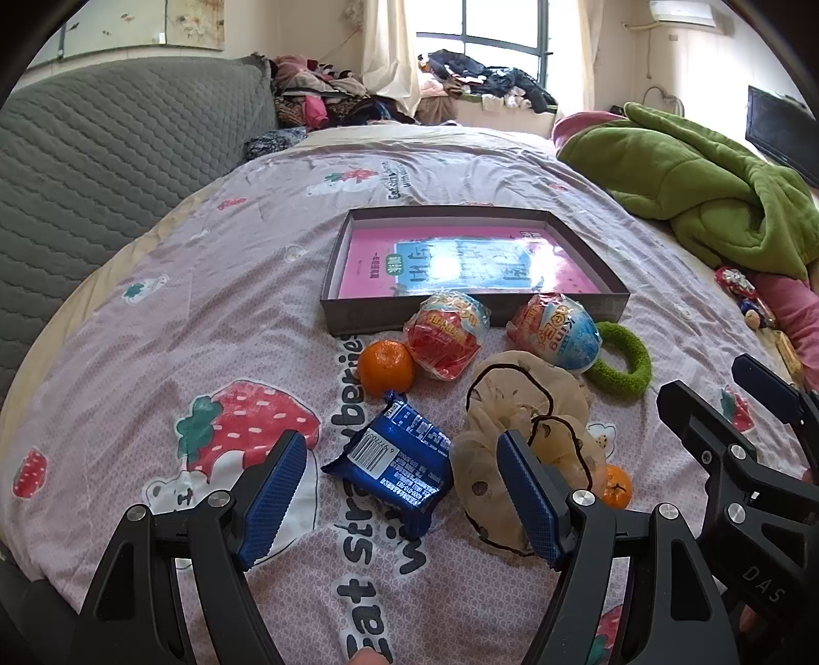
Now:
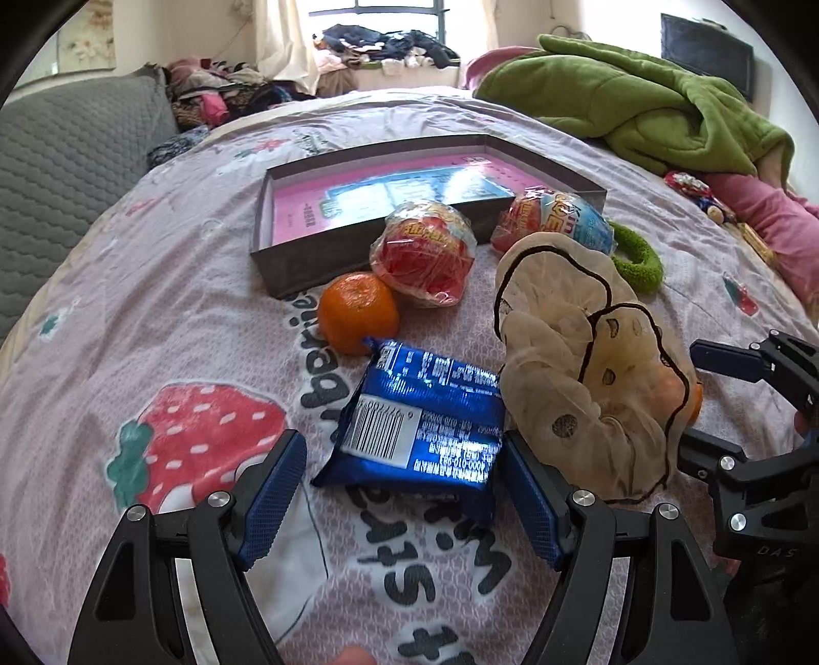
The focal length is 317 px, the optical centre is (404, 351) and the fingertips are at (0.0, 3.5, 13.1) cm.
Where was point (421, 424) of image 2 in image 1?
[396, 458]
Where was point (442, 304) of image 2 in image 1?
[442, 378]
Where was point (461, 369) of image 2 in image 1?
[435, 433]
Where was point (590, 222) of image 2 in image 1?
[579, 334]
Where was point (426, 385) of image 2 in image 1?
[409, 436]
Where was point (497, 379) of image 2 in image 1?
[451, 446]
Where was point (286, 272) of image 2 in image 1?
[345, 318]
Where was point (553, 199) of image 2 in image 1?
[555, 309]
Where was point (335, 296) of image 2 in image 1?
[371, 355]
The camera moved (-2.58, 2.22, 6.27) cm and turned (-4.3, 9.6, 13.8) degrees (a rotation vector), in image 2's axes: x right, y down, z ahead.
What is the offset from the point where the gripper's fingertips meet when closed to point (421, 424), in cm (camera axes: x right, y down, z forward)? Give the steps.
In image 1: (396, 458)
Lens distortion: small
With the camera's turn undone = (396, 458) rotated by (4.3, -9.6, -13.8) degrees = (366, 439)
Disparity in x = 366 − 421 = -55 px
Pixels from centre = 366 − 404 = -38 px
Depth = (focal length × move right − pixels from centre × move ahead) ÷ disparity = (317 × (-2.58) − (-38) × 6.27) ÷ (-55) = (-817.86 − (-238.26)) ÷ (-55) = -579.6 ÷ (-55) = 10.5 cm
Right of the camera = (x − centre x) × depth ÷ focal length = (421 − 404) × 10.5 ÷ 317 = 0.6 cm
Down from the camera = (y − centre y) × depth ÷ focal length = (424 − 351) × 10.5 ÷ 317 = 2.4 cm
From the fingertips = (right, down, depth) − fingertips = (0.6, 2.4, 10.5) − (0.0, 3.5, 13.1) = (0.6, -1.1, -2.6) cm
Between the fingers? maybe
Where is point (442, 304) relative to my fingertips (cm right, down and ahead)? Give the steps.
In image 1: (442, 378)
Lens distortion: small
With the camera's turn undone = (442, 378) rotated by (4.3, -9.6, -13.8) degrees = (392, 351)
Disparity in x = 392 − 442 = -50 px
Pixels from centre = 392 − 404 = -12 px
Depth = (focal length × move right − pixels from centre × move ahead) ÷ disparity = (317 × (-2.58) − (-12) × 6.27) ÷ (-50) = (-817.86 − (-75.24)) ÷ (-50) = -742.62 ÷ (-50) = 14.9 cm
Right of the camera = (x − centre x) × depth ÷ focal length = (442 − 404) × 14.9 ÷ 317 = 1.8 cm
Down from the camera = (y − centre y) × depth ÷ focal length = (304 − 351) × 14.9 ÷ 317 = -2.2 cm
From the fingertips = (right, down, depth) − fingertips = (1.8, -2.2, 14.9) − (0.0, 3.5, 13.1) = (1.8, -5.7, 1.8) cm
Between the fingers? no
